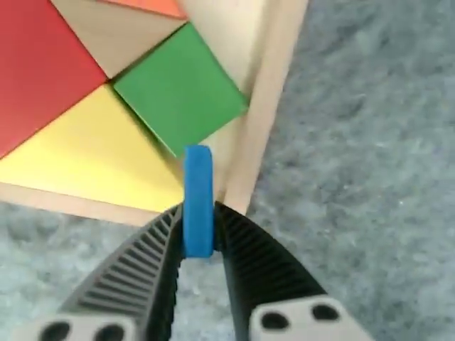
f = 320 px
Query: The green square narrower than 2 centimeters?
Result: No
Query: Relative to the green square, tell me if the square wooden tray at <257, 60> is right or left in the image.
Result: Right
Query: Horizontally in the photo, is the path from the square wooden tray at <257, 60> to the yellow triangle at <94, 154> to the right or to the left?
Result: Left
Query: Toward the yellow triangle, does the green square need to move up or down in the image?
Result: Down
